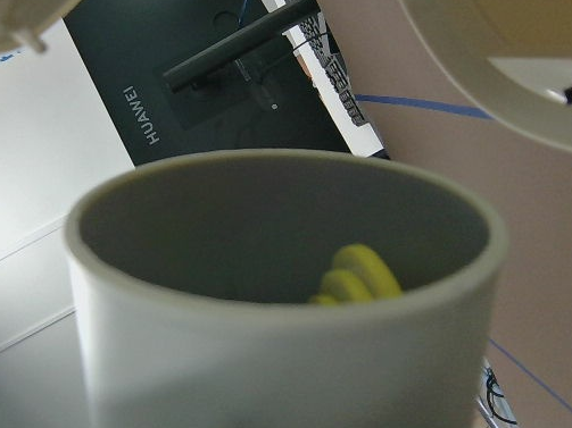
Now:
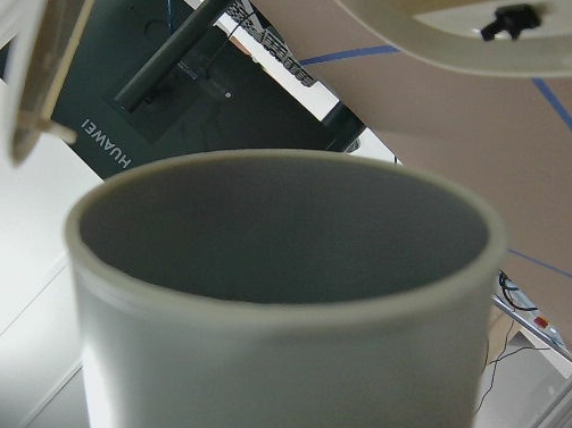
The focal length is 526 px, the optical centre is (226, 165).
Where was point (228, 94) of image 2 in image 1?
[274, 106]
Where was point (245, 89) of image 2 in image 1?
[293, 107]
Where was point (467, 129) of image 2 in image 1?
[505, 217]
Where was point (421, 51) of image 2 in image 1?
[485, 100]
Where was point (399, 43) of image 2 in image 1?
[463, 84]
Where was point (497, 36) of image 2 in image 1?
out of view
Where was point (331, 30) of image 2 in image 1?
[397, 72]
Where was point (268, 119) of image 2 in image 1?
[306, 143]
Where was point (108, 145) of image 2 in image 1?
[142, 118]
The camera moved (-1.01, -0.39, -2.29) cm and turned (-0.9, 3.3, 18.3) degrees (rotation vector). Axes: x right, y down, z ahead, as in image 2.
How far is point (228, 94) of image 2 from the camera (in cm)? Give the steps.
In image 1: (274, 106)
Lens distortion: small
With the camera's turn undone = (274, 106) rotated by (0.9, -3.3, -18.3) degrees = (222, 91)
Disparity in x = 222 - 228 = -6 px, too small to triangulate
Depth by eye ~ 86.6 cm
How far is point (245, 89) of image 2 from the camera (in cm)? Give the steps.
In image 1: (293, 107)
Lens distortion: small
With the camera's turn undone = (293, 107) rotated by (0.9, -3.3, -18.3) degrees = (240, 86)
Disparity in x = 240 - 245 = -5 px, too small to triangulate
Depth by eye ~ 86.7 cm
